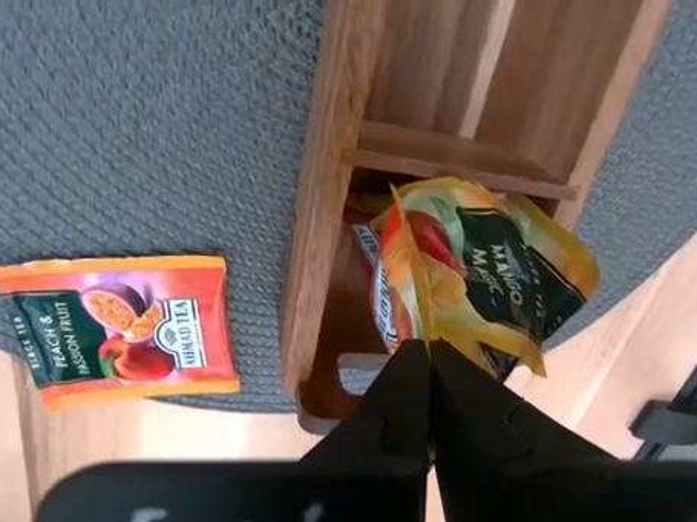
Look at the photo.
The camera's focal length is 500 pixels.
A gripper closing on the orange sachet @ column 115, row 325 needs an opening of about 7.4 centimetres.
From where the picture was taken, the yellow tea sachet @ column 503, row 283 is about 13.2 centimetres away.
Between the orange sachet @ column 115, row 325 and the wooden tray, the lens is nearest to the wooden tray.
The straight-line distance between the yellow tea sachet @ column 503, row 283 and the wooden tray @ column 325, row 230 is 5.0 centimetres.
